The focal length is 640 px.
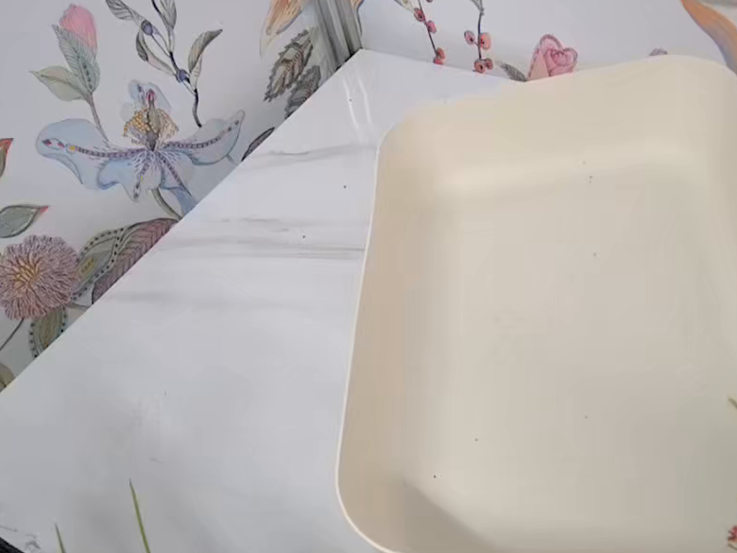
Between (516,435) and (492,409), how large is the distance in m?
0.025

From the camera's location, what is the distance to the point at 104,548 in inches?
17.28

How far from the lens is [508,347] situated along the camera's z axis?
18.40 inches

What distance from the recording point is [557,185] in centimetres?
56.3

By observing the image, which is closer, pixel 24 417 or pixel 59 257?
pixel 24 417

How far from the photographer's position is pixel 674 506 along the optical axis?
0.368m

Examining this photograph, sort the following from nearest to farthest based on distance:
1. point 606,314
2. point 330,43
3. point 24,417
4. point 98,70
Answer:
point 606,314 → point 24,417 → point 98,70 → point 330,43

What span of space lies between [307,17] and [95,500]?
0.560 m

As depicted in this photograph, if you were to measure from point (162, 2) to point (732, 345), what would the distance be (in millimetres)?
570

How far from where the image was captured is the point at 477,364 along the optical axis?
465mm

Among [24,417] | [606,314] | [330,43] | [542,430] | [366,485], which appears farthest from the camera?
[330,43]

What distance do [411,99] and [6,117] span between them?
394mm

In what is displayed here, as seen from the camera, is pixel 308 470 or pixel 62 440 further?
pixel 62 440

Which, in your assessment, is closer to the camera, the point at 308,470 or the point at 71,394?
the point at 308,470

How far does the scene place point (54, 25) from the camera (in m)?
0.575

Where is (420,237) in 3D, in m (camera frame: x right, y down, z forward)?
(0.042, -0.028, 0.550)

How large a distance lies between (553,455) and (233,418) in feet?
0.789

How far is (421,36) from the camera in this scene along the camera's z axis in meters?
0.745

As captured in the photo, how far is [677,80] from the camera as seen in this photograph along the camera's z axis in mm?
502

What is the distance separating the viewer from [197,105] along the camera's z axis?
0.708m

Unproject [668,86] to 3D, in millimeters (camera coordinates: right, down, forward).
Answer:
(219, -126, 508)

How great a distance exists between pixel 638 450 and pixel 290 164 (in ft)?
1.444

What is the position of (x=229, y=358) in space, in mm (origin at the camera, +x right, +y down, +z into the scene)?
(-121, 67, 533)
